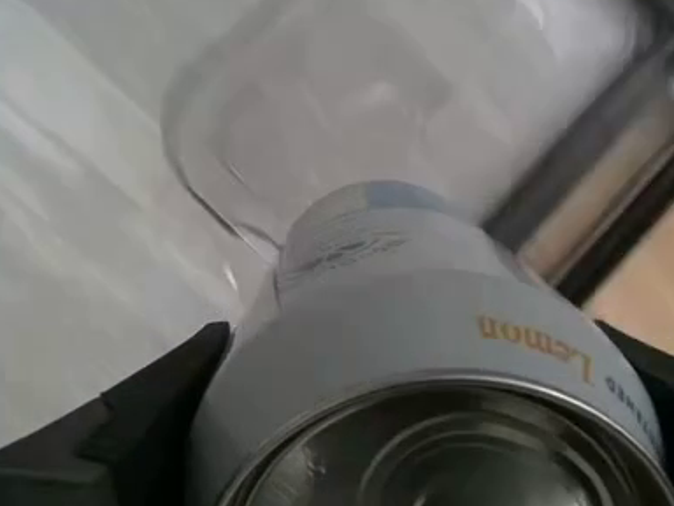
depth check: the spot at 269,410 vs the spot at 23,86, which is farther
Return JSON.
Answer: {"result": "spot at 23,86"}
From this vantage point, how far off is the silver can @ 430,373? Use centimetres. Return JSON.
Answer: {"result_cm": 6.2}
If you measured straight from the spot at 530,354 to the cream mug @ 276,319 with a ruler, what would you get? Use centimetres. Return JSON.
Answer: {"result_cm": null}
What depth does the camera see the spot at 83,225 at? Use centimetres. Return JSON.
Answer: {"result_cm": 30.2}
